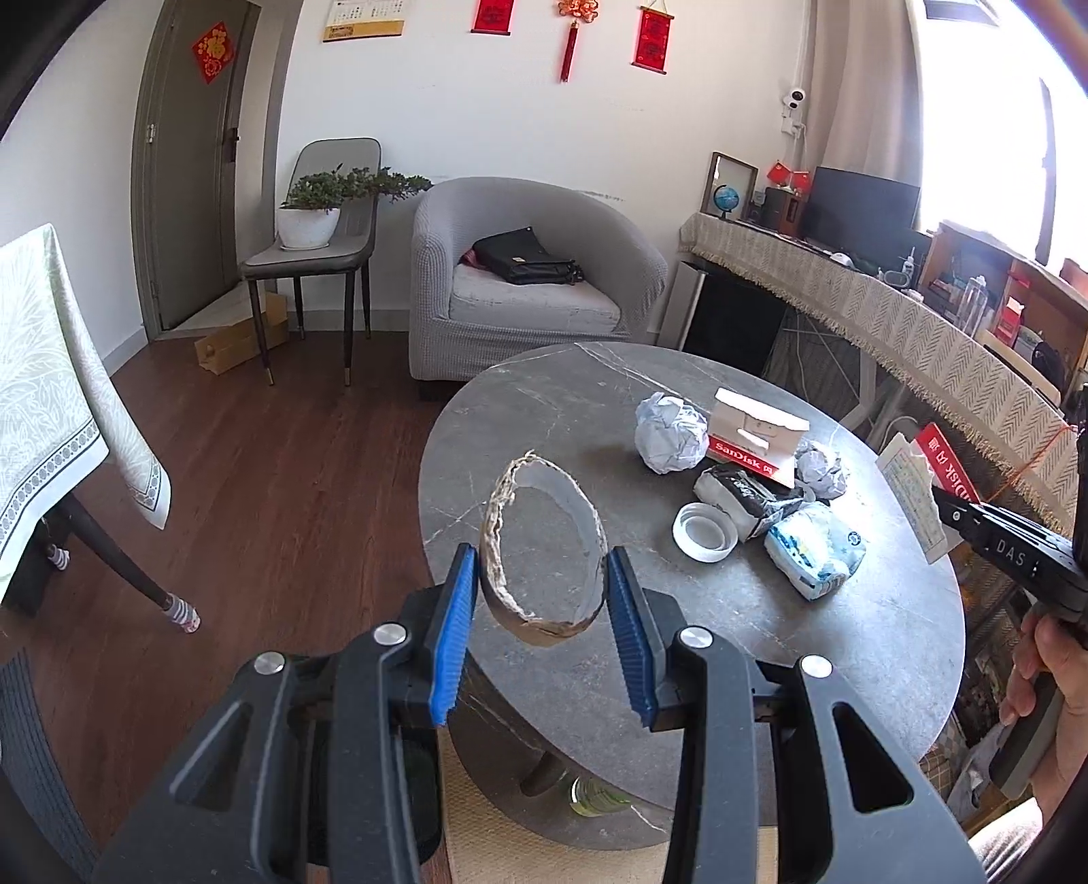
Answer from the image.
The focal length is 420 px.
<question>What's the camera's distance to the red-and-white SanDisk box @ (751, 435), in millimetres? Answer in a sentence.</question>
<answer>Along the camera's viewing axis, the red-and-white SanDisk box @ (751, 435) is 299 mm out.</answer>
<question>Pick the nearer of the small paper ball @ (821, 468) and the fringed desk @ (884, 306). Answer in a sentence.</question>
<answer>Between the fringed desk @ (884, 306) and the small paper ball @ (821, 468), the nearer to the camera turns out to be the small paper ball.</answer>
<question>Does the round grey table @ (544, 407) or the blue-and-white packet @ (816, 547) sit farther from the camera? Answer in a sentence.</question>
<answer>Of the round grey table @ (544, 407) and the blue-and-white packet @ (816, 547), the more distant from the viewpoint is the round grey table.</answer>
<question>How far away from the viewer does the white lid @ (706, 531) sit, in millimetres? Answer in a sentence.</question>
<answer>The range from the camera to the white lid @ (706, 531) is 243 mm.</answer>
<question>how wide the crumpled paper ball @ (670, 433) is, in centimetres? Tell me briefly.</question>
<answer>The crumpled paper ball @ (670, 433) measures 4.9 cm across.</answer>
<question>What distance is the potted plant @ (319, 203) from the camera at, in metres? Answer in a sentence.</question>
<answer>Along the camera's viewing axis, the potted plant @ (319, 203) is 0.940 m out.</answer>
